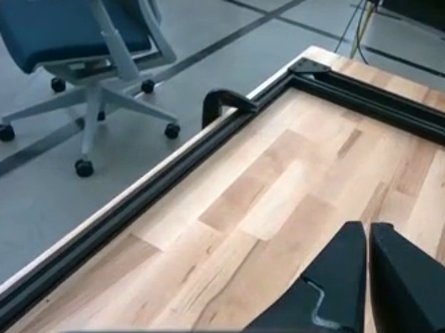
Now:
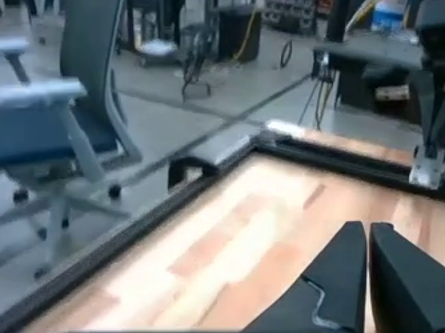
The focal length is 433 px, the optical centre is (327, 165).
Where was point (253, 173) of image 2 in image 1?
[288, 112]
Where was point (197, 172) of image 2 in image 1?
[232, 109]
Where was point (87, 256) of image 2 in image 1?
[125, 201]
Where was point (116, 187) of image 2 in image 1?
[150, 82]
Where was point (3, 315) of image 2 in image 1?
[50, 260]
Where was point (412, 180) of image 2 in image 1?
out of view
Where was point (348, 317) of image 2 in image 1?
on the gripper
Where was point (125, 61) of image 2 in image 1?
out of view
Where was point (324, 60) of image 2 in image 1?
out of view
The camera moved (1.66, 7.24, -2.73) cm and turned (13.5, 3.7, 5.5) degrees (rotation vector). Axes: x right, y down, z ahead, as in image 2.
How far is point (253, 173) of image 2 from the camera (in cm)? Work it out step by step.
In image 1: (288, 112)
Lens distortion: small
Corrected for the turn = (288, 112) rotated by (-13.5, -3.7, -5.5) degrees = (259, 220)
Parallax in y = 220 - 173 = 47 px
Pixels from centre = 220 - 165 = 55 px
Depth = (focal length * move down - pixels from centre * move ahead) / parallax = (433 * 7.24 - 55 * (-2.73)) / 47 = (3134.92 - (-150.15)) / 47 = 3285.07 / 47 = 69.9 cm
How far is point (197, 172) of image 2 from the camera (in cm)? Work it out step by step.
In image 1: (232, 109)
Lens distortion: small
Corrected for the turn = (232, 109) rotated by (-13.5, -3.7, -5.5) degrees = (202, 222)
Parallax in y = 222 - 172 = 50 px
Pixels from centre = 222 - 165 = 57 px
Depth = (focal length * move down - pixels from centre * move ahead) / parallax = (433 * 7.24 - 57 * (-2.73)) / 50 = (3134.92 - (-155.61)) / 50 = 3290.53 / 50 = 65.8 cm
